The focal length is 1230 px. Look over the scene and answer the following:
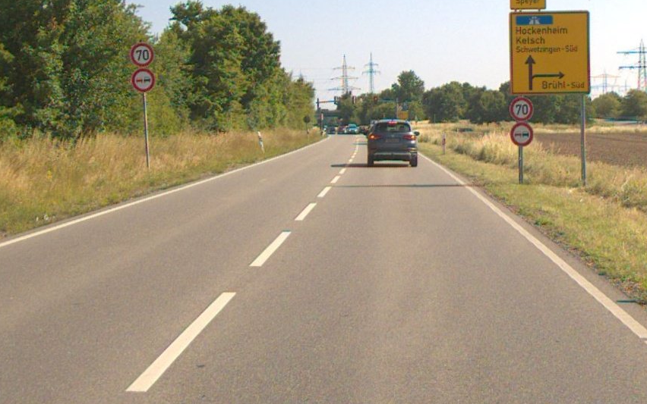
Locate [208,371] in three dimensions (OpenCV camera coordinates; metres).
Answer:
(-0.69, 0.98, 7.64)

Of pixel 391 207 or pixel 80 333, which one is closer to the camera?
pixel 80 333

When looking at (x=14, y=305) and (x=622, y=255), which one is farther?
(x=622, y=255)

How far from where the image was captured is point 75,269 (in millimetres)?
12873

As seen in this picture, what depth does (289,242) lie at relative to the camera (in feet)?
51.5

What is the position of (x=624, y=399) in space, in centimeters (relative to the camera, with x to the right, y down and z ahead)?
(162, 102, 657)

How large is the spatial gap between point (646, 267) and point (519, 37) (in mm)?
18370

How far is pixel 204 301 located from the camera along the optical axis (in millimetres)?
10613

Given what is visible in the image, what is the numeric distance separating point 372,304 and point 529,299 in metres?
1.40

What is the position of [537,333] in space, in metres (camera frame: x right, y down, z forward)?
(1.54, 0.90, 8.84)

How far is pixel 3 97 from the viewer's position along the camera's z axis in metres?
33.9

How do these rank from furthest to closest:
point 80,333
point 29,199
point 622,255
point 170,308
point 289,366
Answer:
point 29,199
point 622,255
point 170,308
point 80,333
point 289,366

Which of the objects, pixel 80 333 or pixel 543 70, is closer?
pixel 80 333

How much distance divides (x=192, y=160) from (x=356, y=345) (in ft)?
105

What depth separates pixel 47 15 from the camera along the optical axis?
106ft

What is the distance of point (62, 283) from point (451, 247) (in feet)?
16.6

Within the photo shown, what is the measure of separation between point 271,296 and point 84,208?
1161 centimetres

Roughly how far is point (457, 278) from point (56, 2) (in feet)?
74.5

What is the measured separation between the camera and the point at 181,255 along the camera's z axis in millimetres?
14224

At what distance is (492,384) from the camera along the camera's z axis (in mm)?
7164

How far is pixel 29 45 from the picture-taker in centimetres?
3283

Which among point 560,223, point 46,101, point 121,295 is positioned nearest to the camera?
point 121,295

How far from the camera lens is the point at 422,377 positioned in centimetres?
732
